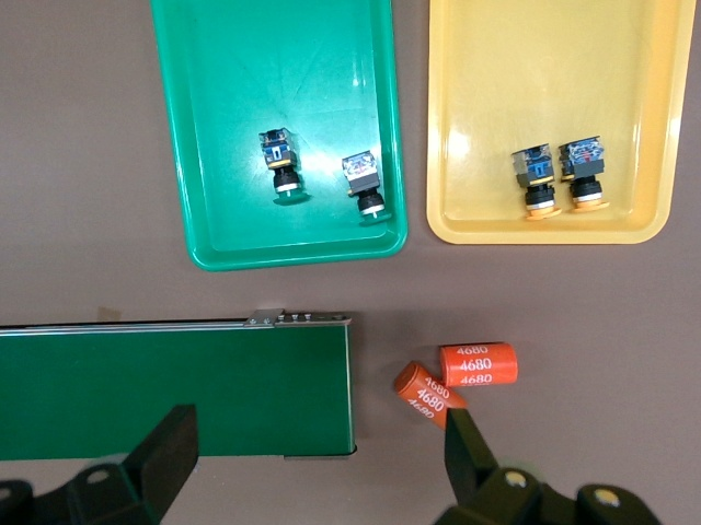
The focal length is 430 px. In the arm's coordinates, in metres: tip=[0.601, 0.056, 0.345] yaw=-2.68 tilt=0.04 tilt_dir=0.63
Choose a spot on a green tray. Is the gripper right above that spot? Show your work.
Green tray: pixel (302, 66)
Where the gripper would land: (354, 278)
Error right in the image ≈ -0.056 m
Error up in the image ≈ 0.243 m
Image right, in the arm's axes = (cos(yaw), sin(yaw)) = (cos(-2.68), sin(-2.68)) = (-0.895, -0.445)
Image up, in the arm's axes = (-sin(yaw), cos(yaw)) = (0.445, -0.895)
Move = error right × image right + error up × image up = -0.056 × (-0.895, -0.445) + 0.243 × (0.445, -0.895) = (0.158, -0.193) m
Target = tip + move = (0.601, 0.056) + (0.158, -0.193) = (0.759, -0.137) m
Distance to move = √(0.158² + (-0.193)²) = 0.249 m
Lined up (within 0.02 m)? 0.249 ≥ 0.02, so no
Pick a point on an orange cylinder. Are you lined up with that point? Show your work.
Orange cylinder: pixel (417, 387)
Where the gripper would land: (354, 278)
Error right in the image ≈ 0.074 m
Error up in the image ≈ -0.123 m
Image right, in the arm's axes = (cos(yaw), sin(yaw)) = (cos(-2.68), sin(-2.68)) = (-0.895, -0.445)
Image up, in the arm's axes = (-sin(yaw), cos(yaw)) = (0.445, -0.895)
Move = error right × image right + error up × image up = 0.074 × (-0.895, -0.445) + (-0.123) × (0.445, -0.895) = (-0.121, 0.077) m
Target = tip + move = (0.601, 0.056) + (-0.121, 0.077) = (0.480, 0.133) m
Distance to move = √((-0.121)² + 0.077²) = 0.143 m
Lined up (within 0.02 m)? 0.143 ≥ 0.02, so no
